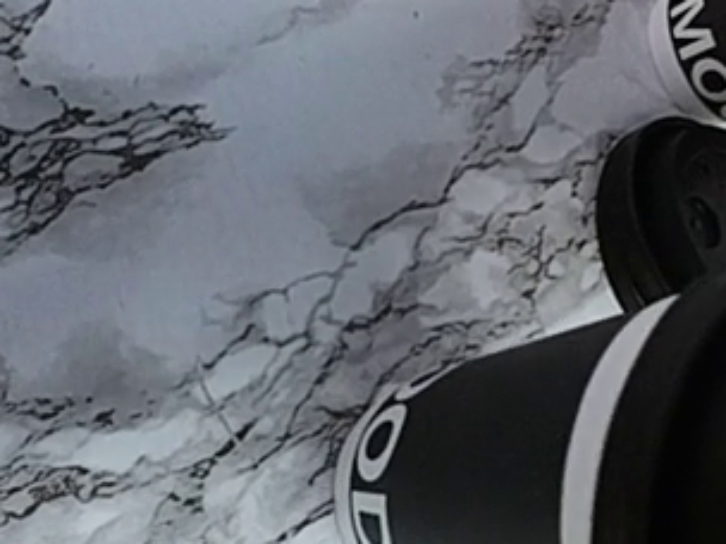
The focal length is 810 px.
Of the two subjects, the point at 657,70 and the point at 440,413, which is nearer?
the point at 440,413

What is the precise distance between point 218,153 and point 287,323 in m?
0.046

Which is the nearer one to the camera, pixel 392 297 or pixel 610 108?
pixel 392 297

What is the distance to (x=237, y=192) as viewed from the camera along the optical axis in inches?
8.02

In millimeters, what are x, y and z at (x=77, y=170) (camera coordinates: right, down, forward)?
(-68, -24, 183)

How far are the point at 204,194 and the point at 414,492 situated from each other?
0.090 metres

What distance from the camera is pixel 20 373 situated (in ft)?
0.555

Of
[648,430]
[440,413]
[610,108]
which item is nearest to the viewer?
[648,430]

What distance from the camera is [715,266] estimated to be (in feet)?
0.819

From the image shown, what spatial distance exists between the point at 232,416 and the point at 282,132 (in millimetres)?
76

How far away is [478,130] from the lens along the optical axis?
0.248 meters

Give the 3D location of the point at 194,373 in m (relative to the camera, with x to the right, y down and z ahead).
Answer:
(-0.040, 0.024, 0.190)

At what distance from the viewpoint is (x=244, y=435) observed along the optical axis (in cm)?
19.3

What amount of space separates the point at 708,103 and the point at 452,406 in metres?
0.200

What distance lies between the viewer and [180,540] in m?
0.180

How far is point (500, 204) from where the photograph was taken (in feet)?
0.811

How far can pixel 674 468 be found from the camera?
104 mm

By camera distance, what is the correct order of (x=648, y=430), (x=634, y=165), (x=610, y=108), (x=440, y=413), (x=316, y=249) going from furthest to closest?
1. (x=610, y=108)
2. (x=634, y=165)
3. (x=316, y=249)
4. (x=440, y=413)
5. (x=648, y=430)

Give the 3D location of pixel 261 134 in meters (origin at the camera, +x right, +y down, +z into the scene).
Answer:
(-0.027, -0.036, 0.210)

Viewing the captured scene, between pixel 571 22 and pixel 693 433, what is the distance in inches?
8.36

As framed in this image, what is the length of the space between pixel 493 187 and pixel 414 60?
46 mm

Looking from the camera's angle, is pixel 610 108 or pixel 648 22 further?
pixel 648 22

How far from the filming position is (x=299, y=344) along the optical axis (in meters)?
0.205
